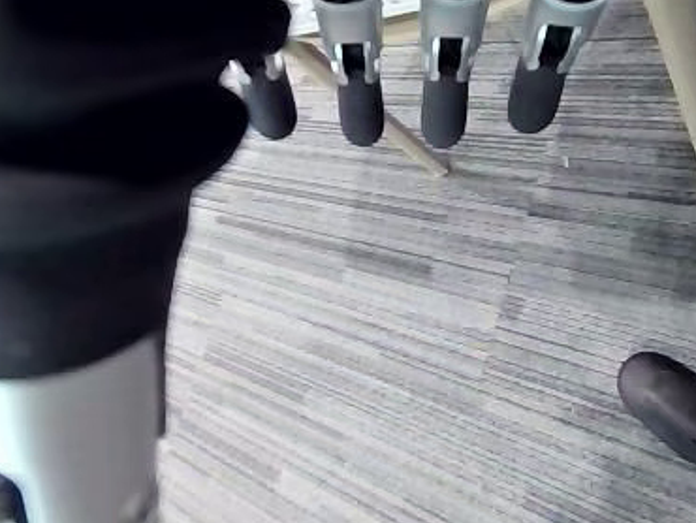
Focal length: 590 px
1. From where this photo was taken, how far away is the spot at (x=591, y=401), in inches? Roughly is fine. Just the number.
22
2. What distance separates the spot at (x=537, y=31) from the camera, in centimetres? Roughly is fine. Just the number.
13
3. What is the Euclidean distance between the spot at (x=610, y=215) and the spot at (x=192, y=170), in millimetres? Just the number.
580
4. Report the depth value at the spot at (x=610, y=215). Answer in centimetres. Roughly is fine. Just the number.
57
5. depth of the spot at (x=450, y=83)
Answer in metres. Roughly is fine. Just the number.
0.16
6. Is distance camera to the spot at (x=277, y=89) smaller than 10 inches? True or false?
true
